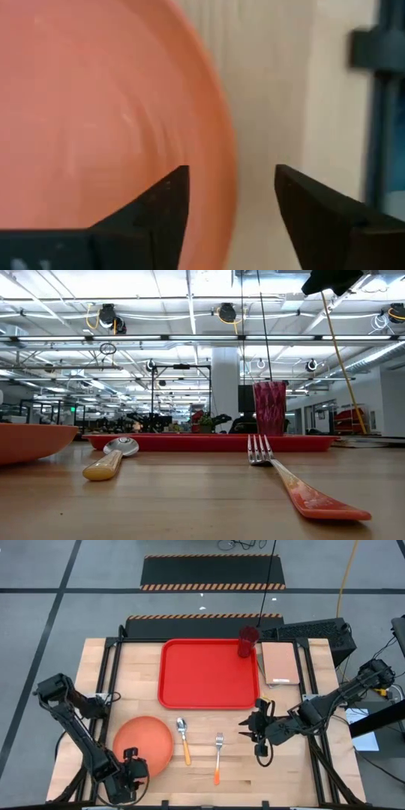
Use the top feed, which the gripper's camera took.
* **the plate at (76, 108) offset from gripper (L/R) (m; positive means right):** -0.085
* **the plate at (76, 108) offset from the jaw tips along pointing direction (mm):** 39
